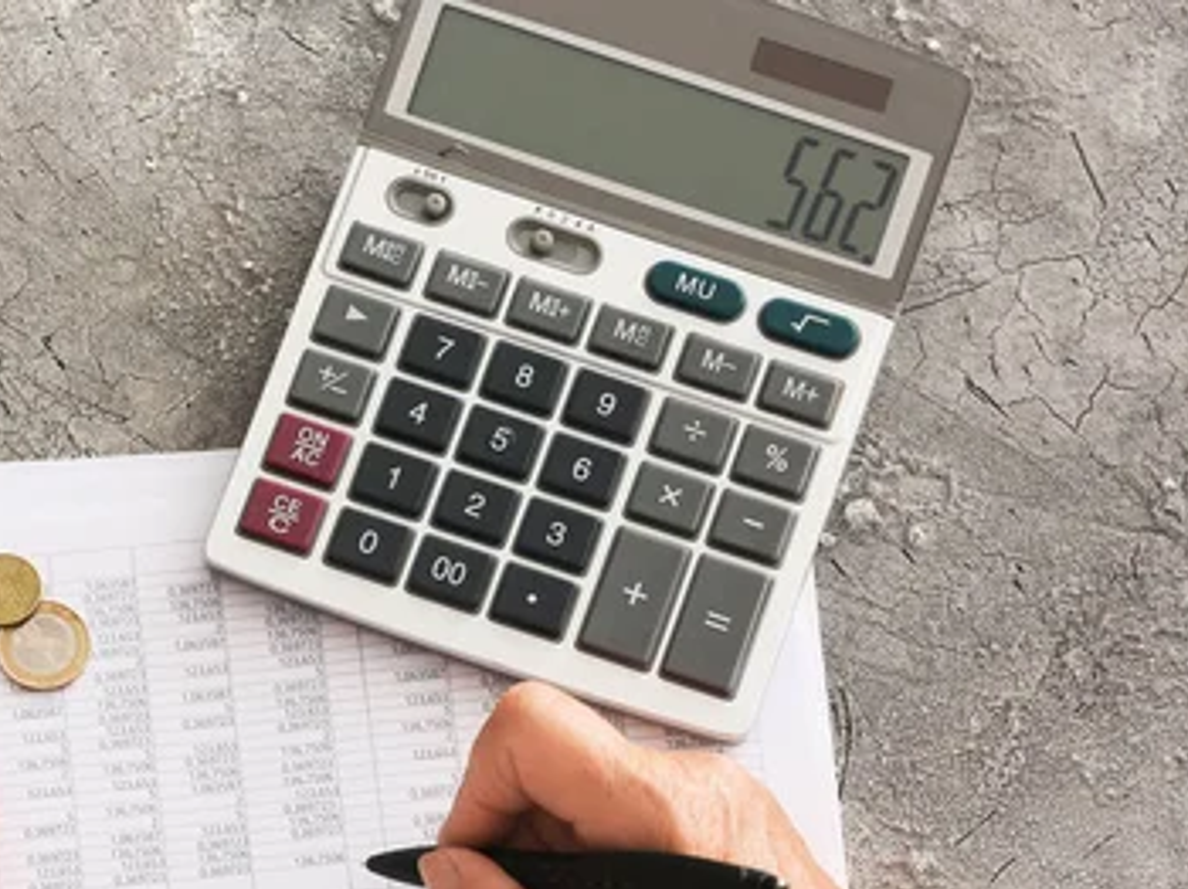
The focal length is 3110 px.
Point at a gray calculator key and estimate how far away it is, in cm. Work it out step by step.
Location: (717, 626)
Edges: (697, 687), (738, 568)
Apparent size = √((738 - 697)² + (687 - 568)²) = 126 px
Physical size ≈ 3.1 cm
Distance = focal length × physical size / apparent size = 3110 × 3.1 / 126 = 76.5 cm
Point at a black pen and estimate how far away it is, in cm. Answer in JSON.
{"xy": [612, 877], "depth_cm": 72.3}
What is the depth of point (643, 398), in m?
0.784
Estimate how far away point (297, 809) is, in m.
0.790
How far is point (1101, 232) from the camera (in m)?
0.826
